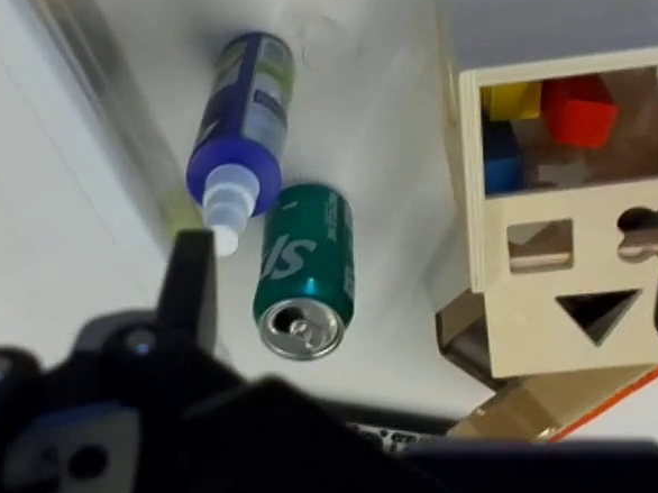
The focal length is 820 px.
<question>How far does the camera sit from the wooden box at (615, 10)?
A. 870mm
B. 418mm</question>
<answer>B</answer>
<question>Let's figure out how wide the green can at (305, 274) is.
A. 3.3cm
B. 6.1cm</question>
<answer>B</answer>
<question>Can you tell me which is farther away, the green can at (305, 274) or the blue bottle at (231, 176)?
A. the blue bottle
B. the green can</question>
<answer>B</answer>
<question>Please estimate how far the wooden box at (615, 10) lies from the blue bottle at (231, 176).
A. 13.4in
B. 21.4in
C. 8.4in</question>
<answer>C</answer>
